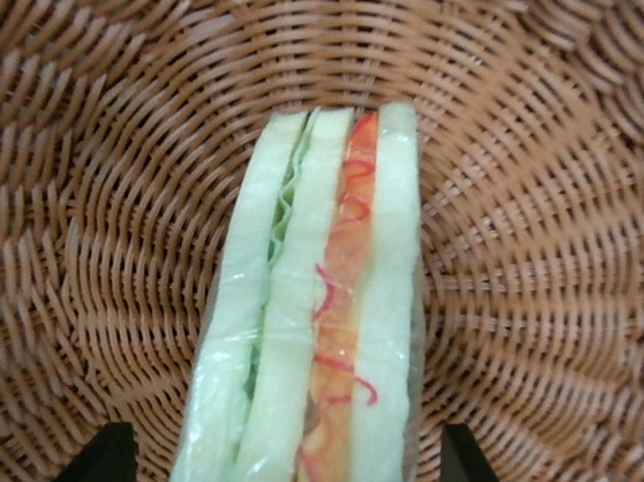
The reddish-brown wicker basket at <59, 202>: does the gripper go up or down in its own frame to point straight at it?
Move the gripper up.
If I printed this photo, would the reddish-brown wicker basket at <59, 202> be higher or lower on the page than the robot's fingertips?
In the photo, the reddish-brown wicker basket at <59, 202> appears higher than the robot's fingertips.
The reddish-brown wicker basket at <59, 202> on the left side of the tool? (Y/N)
Y
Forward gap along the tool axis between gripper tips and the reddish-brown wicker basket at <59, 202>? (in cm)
4.5 cm or so.
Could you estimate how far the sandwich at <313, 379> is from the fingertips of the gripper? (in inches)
2.1 in in a straight line.
